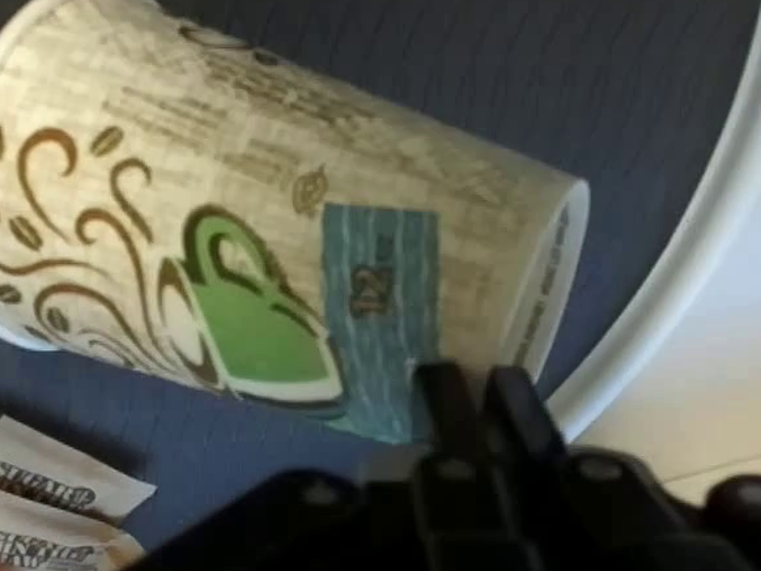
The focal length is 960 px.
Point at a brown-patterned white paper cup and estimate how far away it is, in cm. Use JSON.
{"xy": [247, 183], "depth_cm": 16.6}
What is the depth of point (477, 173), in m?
0.16
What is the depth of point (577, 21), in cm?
26.7
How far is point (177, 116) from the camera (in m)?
0.17
